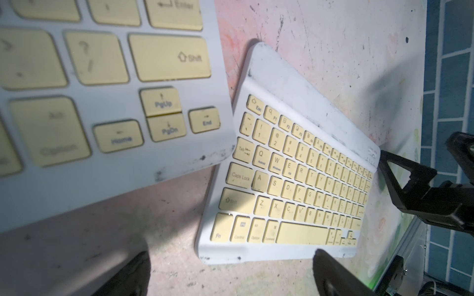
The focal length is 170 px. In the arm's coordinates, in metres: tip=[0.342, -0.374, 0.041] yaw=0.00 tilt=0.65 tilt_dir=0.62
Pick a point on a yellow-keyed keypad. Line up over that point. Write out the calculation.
Yellow-keyed keypad: pixel (47, 119)
Spot straight below the gripper: (214, 232)
Gap right in the image ≈ -0.070 m
Gap up in the image ≈ 0.066 m
Image right, in the arm's axes = (cos(yaw), sin(yaw)) = (cos(0.00), sin(0.00)) = (1.000, 0.000)
Image up, in the arm's axes = (-sin(yaw), cos(yaw)) = (0.000, 1.000)
Move = gap right × image right + gap up × image up = -0.070 × (1.000, 0.000) + 0.066 × (0.000, 1.000) = (-0.070, 0.066) m
New position = tip + move = (0.342, -0.374) + (-0.070, 0.066) = (0.272, -0.308) m
Distance to move = √((-0.070)² + 0.066²) = 0.096 m
Lined up before the move (within 0.02 m)? 0.096 ≥ 0.02, so no
